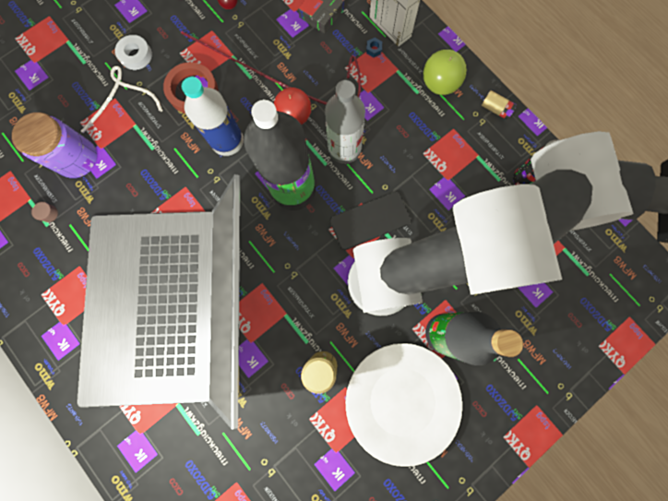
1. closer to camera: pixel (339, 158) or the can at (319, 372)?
can at (319, 372)
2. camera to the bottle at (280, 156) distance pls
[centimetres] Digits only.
56.0
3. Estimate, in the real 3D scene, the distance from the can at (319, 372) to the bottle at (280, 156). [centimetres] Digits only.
32.9
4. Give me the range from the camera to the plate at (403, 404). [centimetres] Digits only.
73.3
